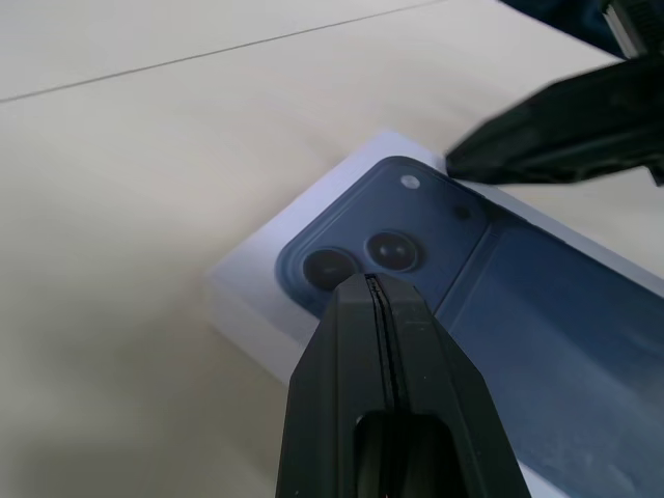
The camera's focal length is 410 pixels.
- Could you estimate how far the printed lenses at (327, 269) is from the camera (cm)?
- Approximately 11.2 cm.
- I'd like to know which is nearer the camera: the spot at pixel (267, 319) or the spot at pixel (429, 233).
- The spot at pixel (267, 319).
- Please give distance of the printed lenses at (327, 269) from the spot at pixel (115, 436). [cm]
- Approximately 6.4 cm.
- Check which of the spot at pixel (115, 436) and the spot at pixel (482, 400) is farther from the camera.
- The spot at pixel (115, 436).
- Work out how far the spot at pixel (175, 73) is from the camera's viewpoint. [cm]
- Approximately 19.2 cm.
